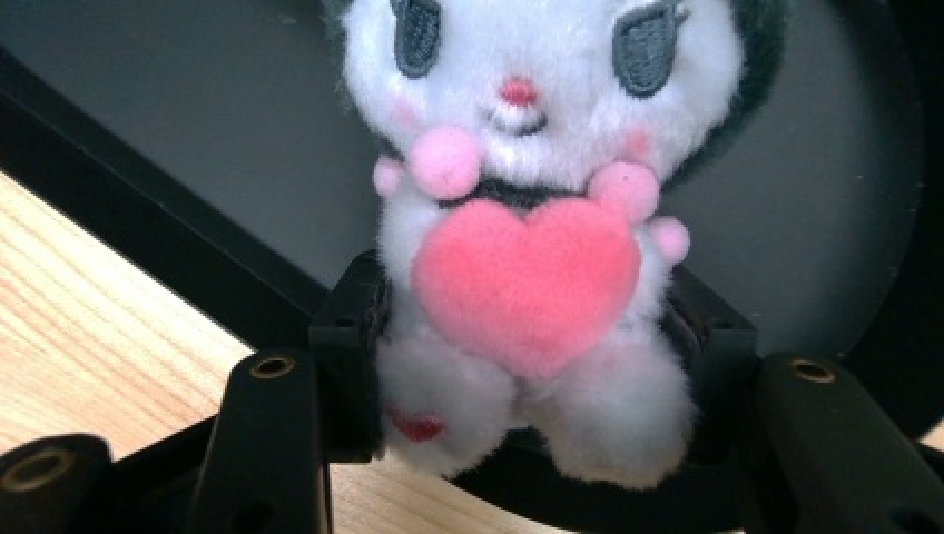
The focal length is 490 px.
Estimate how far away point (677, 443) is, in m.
0.07
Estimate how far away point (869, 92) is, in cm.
11.8
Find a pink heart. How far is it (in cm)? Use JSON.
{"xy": [522, 281], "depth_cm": 5.8}
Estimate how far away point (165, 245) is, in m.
0.11
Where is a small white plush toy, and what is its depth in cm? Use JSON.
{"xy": [539, 103], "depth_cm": 5.6}
